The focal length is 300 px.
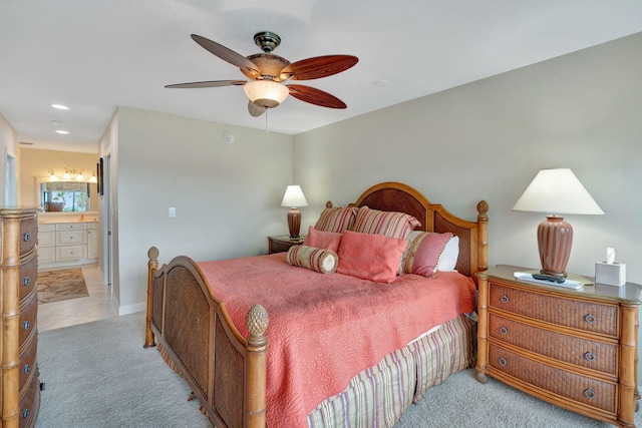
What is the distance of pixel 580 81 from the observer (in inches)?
84.7

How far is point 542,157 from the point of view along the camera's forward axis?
2330 mm

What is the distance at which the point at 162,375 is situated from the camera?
91.4 inches

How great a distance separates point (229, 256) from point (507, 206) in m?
3.40

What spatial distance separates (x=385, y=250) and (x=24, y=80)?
344 centimetres

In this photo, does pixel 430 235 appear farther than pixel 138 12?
Yes

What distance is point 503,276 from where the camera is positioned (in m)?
2.13

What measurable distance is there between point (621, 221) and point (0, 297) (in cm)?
350

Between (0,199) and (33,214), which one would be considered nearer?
(33,214)

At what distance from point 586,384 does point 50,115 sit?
18.9 feet

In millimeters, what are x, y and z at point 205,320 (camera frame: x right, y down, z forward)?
(-668, 613, 1742)

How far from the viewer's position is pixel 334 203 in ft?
13.6

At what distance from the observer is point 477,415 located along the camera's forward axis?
187 cm

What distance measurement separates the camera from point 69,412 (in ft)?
6.27

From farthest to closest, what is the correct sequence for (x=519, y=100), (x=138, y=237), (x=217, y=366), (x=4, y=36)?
(x=138, y=237), (x=519, y=100), (x=4, y=36), (x=217, y=366)

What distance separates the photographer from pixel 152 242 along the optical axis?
361 cm

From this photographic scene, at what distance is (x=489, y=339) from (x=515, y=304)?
34 cm

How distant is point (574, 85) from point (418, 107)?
126 centimetres

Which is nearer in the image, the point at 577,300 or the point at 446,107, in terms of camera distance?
the point at 577,300

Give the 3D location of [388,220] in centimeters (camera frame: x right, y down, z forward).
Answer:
(62, 5, 275)

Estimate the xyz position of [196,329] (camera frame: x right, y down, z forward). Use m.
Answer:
(-0.76, 0.71, 1.85)

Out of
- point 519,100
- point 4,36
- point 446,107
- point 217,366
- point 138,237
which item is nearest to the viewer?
point 217,366

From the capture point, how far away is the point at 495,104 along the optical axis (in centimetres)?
257
